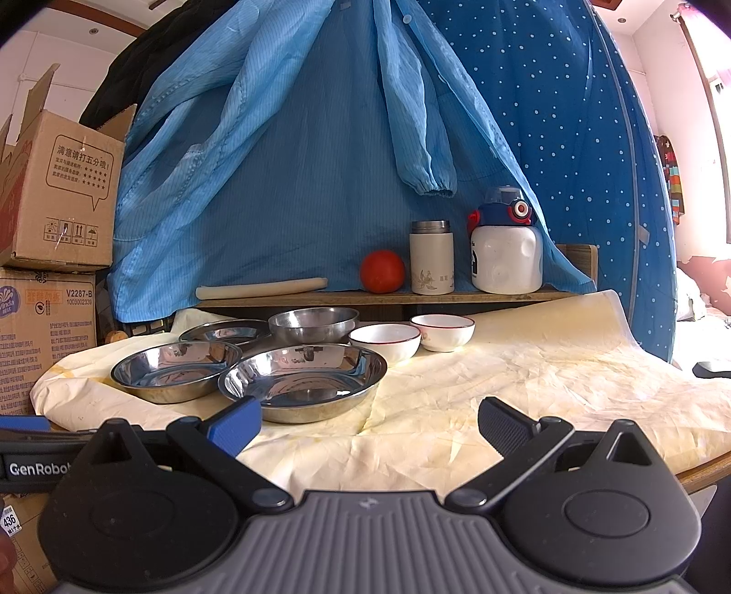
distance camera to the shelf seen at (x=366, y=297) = 51.7 cm
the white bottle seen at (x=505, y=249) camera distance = 44.5 cm
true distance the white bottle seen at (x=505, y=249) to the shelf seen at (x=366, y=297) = 21.9 cm
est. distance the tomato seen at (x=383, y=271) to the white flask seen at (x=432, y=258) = 7.8 cm
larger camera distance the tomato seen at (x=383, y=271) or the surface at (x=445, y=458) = The tomato seen at (x=383, y=271)
